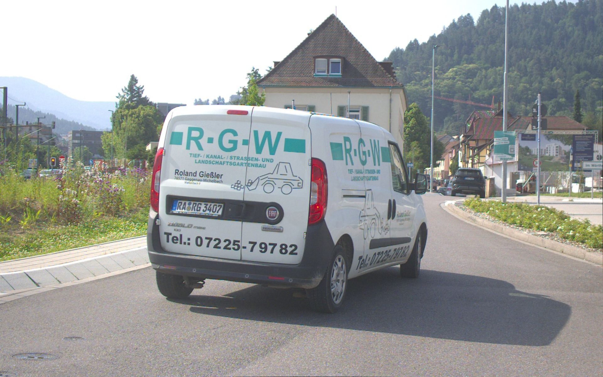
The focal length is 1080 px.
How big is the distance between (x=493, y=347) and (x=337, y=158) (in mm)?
2117

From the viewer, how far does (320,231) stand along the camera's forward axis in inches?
355

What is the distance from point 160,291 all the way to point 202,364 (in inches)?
85.8

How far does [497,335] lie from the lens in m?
9.12

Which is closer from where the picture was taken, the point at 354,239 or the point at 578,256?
the point at 354,239

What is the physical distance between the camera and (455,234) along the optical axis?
20.1 m

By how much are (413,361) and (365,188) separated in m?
2.52

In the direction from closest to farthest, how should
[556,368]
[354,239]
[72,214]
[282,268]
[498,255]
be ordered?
[556,368] → [282,268] → [354,239] → [498,255] → [72,214]

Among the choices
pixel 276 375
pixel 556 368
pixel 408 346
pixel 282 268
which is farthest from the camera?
pixel 282 268

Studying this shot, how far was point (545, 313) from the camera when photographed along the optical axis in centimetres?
1043

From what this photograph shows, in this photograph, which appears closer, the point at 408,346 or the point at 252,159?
the point at 408,346

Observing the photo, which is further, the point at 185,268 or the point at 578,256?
the point at 578,256

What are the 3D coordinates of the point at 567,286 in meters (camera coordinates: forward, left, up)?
(12.69, -3.15, -1.19)

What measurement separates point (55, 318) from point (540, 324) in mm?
4301

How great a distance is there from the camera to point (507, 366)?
7.89 m

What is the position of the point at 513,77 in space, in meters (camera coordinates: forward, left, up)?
(30.20, -6.00, 2.98)

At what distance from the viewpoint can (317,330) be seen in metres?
9.00

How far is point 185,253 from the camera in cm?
935

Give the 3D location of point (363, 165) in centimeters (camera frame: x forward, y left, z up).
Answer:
(1010, -60, 18)

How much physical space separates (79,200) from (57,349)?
11366 mm

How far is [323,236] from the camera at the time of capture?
9085mm

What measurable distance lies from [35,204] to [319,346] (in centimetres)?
1097

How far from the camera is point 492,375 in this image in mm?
7568
